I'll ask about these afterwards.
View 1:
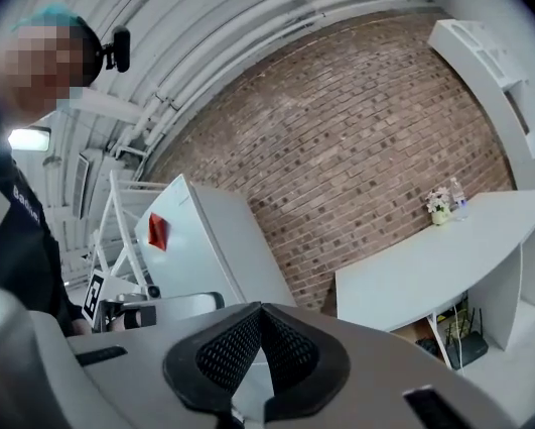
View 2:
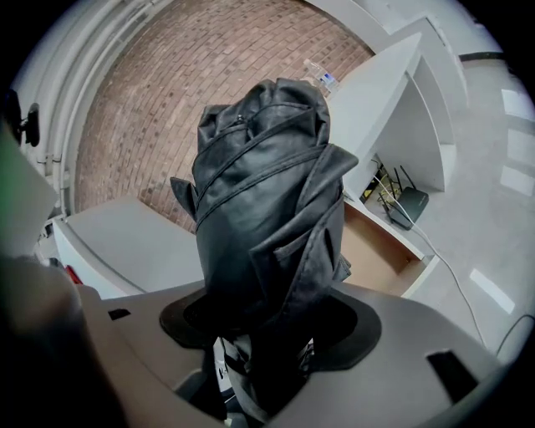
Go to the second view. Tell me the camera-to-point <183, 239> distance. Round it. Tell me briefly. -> Looks like 67 cm.
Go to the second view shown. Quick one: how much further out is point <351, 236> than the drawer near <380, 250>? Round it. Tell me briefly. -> 7 cm behind.
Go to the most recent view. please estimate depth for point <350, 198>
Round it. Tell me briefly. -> Somewhere near 30 cm.
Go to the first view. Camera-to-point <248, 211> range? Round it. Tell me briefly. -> I'd estimate 102 cm.
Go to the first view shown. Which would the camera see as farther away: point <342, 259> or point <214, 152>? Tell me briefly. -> Point <214, 152> is more distant.
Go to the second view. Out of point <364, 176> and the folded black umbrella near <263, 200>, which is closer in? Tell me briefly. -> It's the folded black umbrella near <263, 200>.
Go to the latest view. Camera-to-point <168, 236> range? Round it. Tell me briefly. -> Somewhere near 60 cm.
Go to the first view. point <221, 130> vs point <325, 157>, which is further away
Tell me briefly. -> Probably point <221, 130>.
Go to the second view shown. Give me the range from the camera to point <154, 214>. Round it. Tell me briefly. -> Around 66 cm.
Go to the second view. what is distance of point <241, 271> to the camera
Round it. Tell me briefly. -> Maybe 6 cm.
